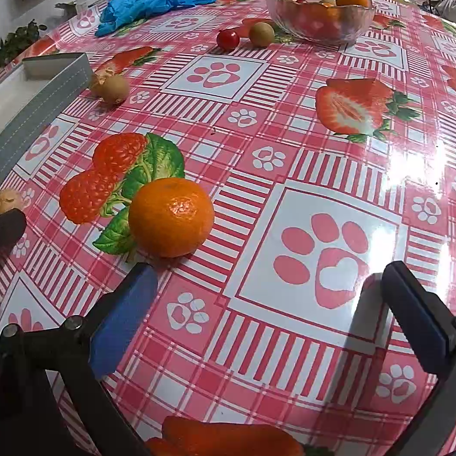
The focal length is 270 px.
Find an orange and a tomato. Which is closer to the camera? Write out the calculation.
Orange: pixel (171, 217), depth ~ 9.8 cm
Tomato: pixel (228, 39), depth ~ 22.5 cm
Depths: 9.8 < 22.5
Closer: orange
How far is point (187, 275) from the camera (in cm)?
11.3
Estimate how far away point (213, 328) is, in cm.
9.9
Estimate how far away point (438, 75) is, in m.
0.225
